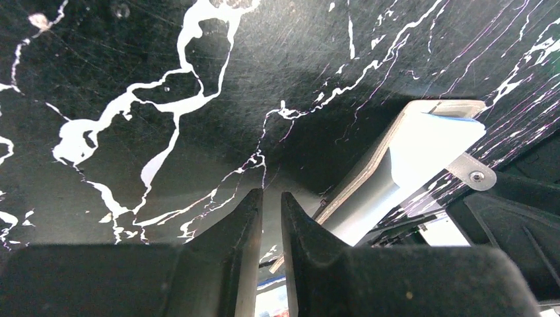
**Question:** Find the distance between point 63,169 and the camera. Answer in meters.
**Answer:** approximately 0.093 m

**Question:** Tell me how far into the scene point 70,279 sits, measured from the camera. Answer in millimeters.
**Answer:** approximately 31 mm

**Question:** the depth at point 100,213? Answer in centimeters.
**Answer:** approximately 12.0 cm

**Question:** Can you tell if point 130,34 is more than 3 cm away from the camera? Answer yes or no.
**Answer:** yes

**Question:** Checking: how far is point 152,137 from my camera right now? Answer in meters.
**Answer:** approximately 0.099 m

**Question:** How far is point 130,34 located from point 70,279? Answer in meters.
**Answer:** approximately 0.060 m

